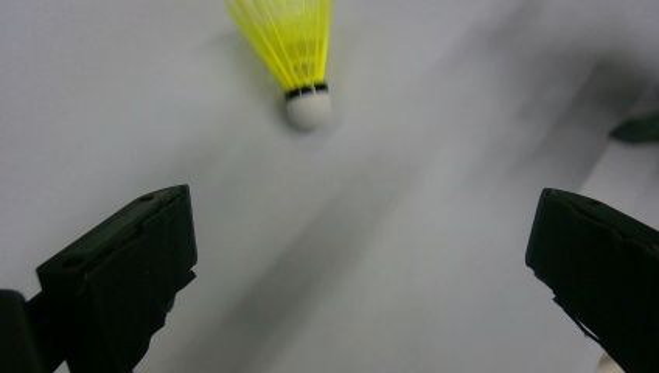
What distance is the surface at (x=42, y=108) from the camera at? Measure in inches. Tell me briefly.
Along the camera's viewing axis, the surface at (x=42, y=108) is 7.5 inches out.
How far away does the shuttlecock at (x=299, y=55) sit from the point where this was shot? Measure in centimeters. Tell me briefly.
The shuttlecock at (x=299, y=55) sits 18.8 centimeters from the camera.
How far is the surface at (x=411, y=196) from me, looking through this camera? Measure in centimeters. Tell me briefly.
From the viewpoint of this photo, the surface at (x=411, y=196) is 21.1 centimeters away.
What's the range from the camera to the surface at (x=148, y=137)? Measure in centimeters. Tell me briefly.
In camera coordinates, the surface at (x=148, y=137) has a depth of 19.5 centimeters.
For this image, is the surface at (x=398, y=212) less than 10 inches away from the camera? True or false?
True
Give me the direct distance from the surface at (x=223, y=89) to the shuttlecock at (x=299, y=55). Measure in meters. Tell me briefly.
The distance from the surface at (x=223, y=89) to the shuttlecock at (x=299, y=55) is 0.054 meters.
